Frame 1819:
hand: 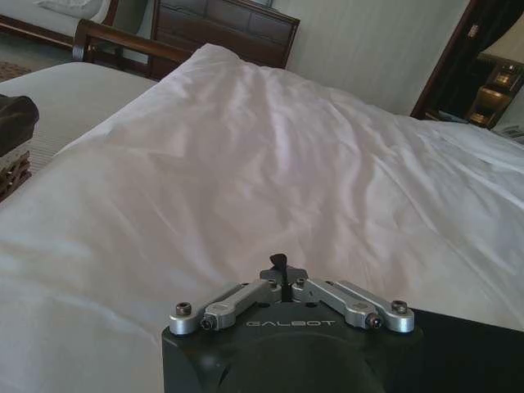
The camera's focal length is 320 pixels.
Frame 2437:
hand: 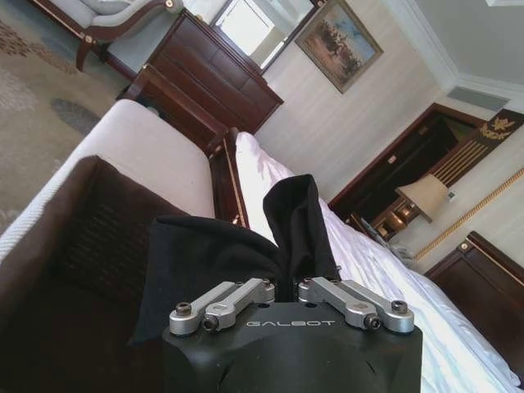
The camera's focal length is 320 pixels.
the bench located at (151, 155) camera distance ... 111.5 cm
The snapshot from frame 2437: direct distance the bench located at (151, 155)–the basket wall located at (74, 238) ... 71.5 cm
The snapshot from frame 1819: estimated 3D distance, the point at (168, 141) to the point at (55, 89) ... 82.9 cm
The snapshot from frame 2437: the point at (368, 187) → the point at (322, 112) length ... 116.1 cm
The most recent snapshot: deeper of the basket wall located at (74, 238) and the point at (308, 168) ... The point at (308, 168)
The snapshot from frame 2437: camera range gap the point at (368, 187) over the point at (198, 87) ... 126.2 cm
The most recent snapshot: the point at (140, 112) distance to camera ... 134.7 cm
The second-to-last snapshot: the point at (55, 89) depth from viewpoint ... 98.4 cm
